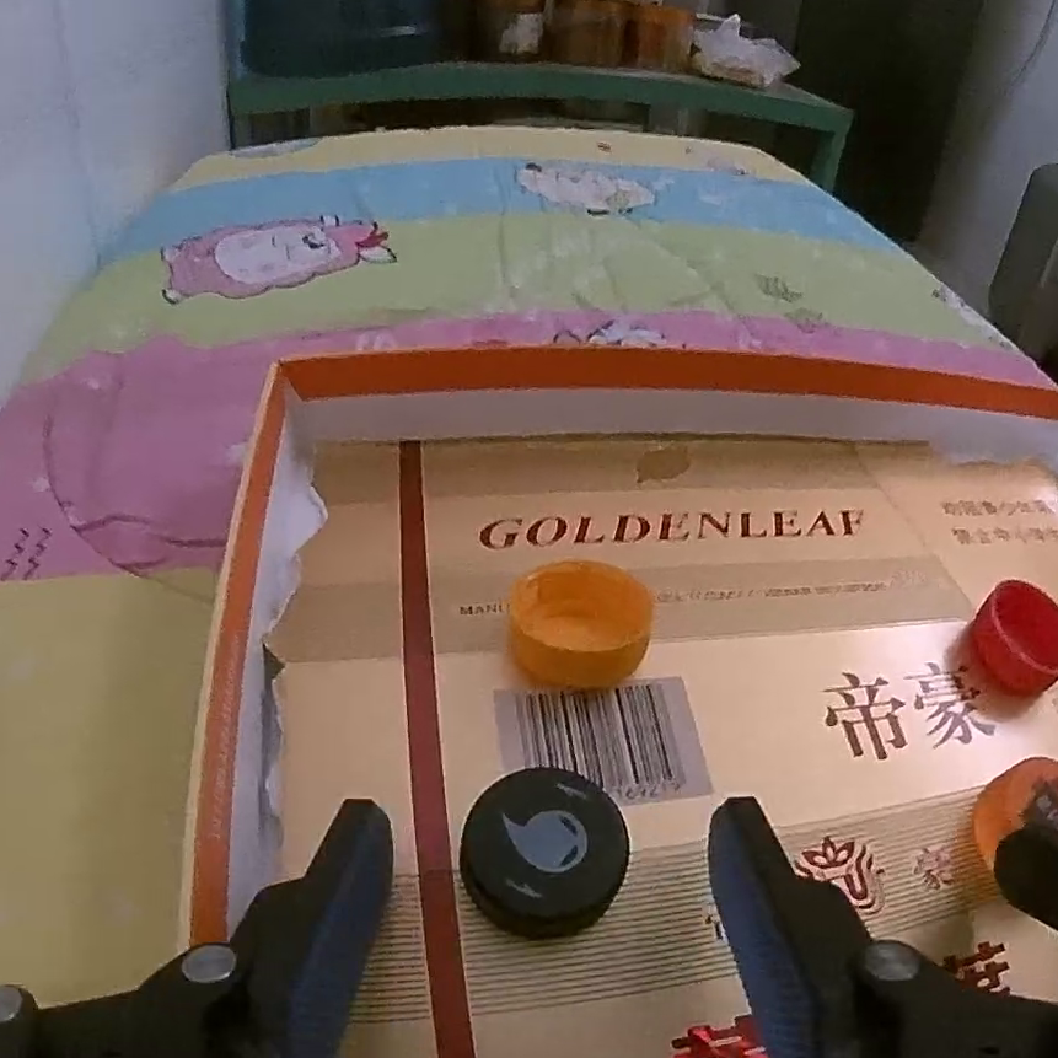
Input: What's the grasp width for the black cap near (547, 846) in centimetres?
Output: 3 centimetres.
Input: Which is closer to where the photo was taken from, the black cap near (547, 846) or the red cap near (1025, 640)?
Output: The black cap.
